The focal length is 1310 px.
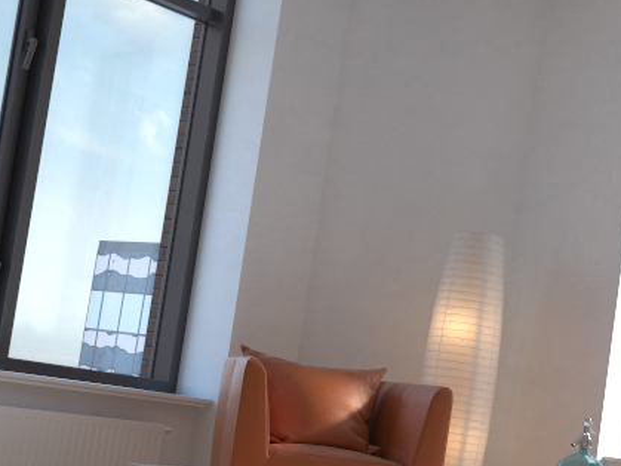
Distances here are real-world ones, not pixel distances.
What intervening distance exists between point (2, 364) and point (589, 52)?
316 centimetres

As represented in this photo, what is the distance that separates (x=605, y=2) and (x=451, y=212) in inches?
50.3

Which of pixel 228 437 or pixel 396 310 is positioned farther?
pixel 396 310

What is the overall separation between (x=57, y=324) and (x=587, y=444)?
341 centimetres

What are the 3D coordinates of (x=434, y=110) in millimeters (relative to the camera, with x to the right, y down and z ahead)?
(631, -615, 6669)

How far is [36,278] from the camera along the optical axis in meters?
6.01

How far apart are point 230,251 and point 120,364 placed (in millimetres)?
754

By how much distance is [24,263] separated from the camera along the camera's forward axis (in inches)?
235

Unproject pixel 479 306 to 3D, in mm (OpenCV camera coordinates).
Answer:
(780, 338, 6026)

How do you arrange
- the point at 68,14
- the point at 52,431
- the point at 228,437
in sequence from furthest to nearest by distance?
1. the point at 68,14
2. the point at 52,431
3. the point at 228,437

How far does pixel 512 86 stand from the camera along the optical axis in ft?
21.9

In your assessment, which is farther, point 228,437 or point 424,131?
point 424,131

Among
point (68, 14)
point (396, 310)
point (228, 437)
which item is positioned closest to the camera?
point (228, 437)

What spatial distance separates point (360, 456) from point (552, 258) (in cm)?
168

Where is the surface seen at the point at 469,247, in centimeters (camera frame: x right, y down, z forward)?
(74, 7, 610)

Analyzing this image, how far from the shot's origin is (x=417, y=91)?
21.9 feet

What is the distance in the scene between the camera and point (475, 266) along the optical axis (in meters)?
6.06

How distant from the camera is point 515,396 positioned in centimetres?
638

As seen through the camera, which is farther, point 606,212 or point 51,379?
point 606,212

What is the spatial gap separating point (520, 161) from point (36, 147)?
7.83ft

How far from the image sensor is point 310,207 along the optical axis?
6.56 metres

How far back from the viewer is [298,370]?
5.62m

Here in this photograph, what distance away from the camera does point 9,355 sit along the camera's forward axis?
19.4ft
